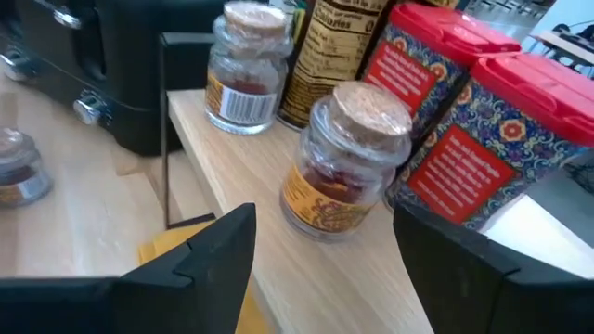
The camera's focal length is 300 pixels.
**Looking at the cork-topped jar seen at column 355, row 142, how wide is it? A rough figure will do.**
0.04 metres

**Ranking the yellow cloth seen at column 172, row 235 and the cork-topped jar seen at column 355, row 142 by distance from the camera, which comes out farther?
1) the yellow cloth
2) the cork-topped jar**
1

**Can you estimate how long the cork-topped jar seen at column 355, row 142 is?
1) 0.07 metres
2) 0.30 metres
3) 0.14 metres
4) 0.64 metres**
1

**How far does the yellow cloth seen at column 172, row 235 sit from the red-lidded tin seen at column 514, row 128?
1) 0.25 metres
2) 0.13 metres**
1

